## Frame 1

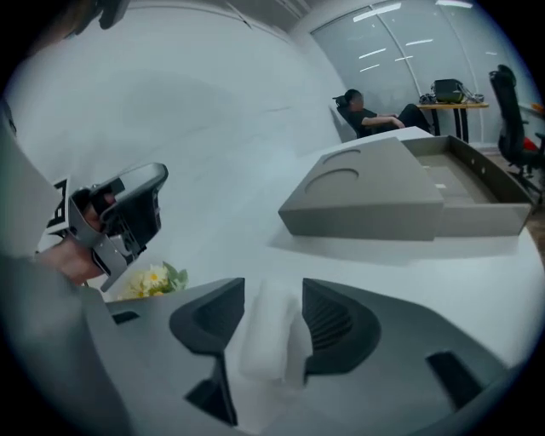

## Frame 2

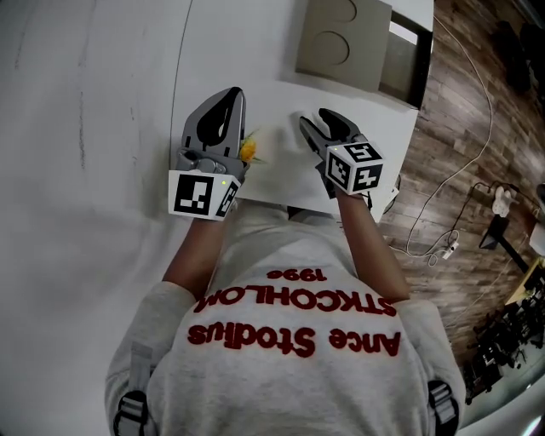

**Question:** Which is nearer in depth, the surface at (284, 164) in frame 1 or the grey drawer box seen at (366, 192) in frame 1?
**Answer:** The grey drawer box seen at (366, 192) in frame 1 is nearer.

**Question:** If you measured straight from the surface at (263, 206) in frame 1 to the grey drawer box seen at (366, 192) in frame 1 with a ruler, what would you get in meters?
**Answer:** Looks like 0.275 m.

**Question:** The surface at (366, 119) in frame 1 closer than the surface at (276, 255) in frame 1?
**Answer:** no

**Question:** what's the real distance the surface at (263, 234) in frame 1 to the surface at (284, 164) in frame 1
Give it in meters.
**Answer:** About 0.464 m, straight-line.

